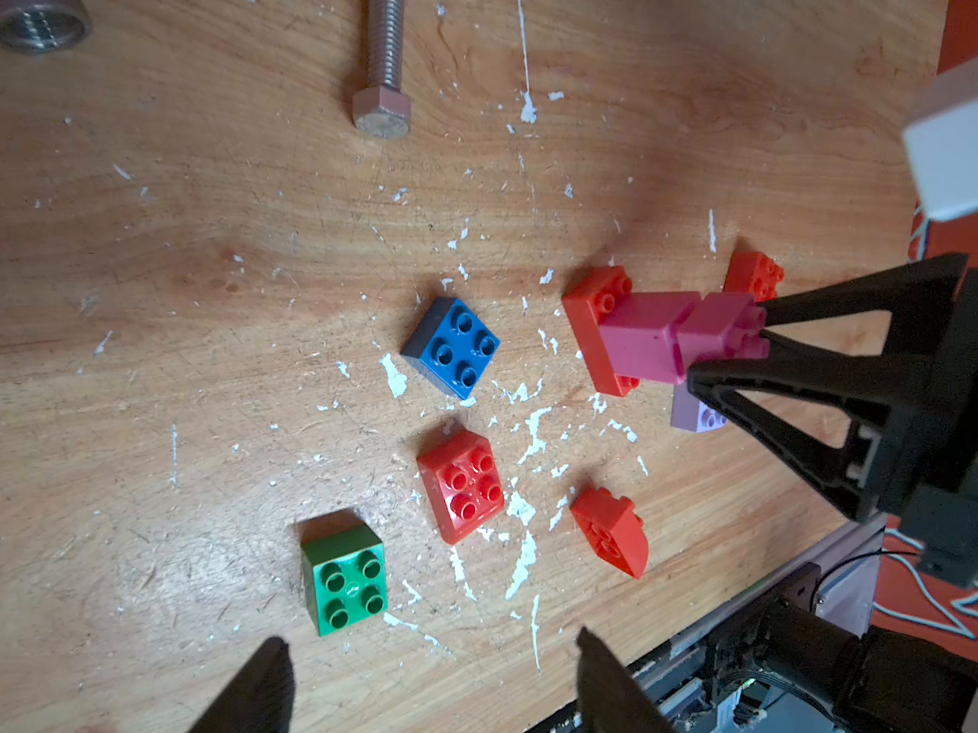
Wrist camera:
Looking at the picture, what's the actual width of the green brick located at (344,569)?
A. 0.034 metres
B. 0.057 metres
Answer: A. 0.034 metres
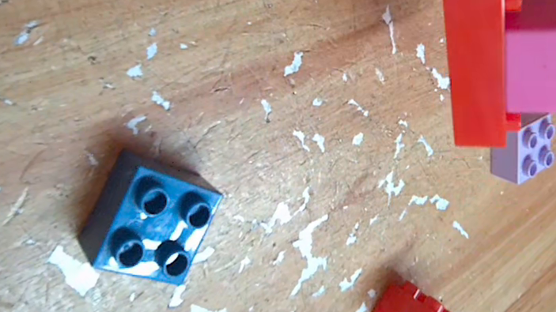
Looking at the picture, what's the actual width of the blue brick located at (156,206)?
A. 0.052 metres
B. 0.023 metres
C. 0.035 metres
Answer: C. 0.035 metres
